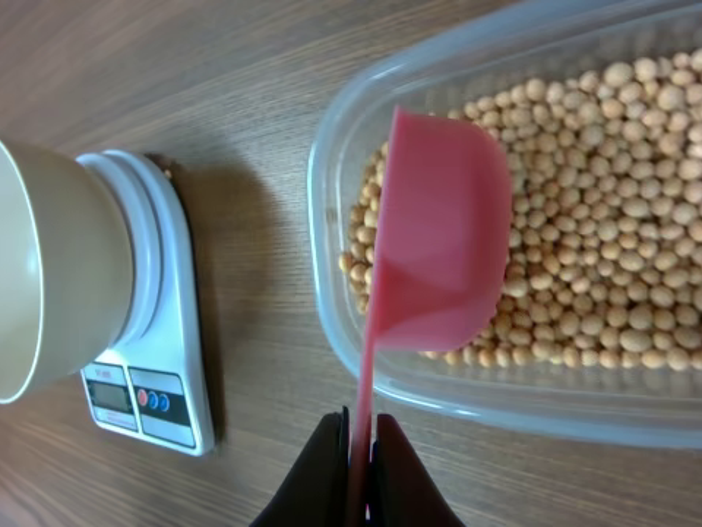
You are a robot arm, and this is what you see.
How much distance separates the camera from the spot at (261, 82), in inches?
approx. 11.2 inches
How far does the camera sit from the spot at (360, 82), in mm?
approx. 158 millimeters
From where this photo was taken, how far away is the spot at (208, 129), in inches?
approx. 12.4 inches
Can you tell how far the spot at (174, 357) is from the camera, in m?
approx. 0.320 meters
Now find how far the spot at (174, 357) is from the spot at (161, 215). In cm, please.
approx. 9.5 centimeters
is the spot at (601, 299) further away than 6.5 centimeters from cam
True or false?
true
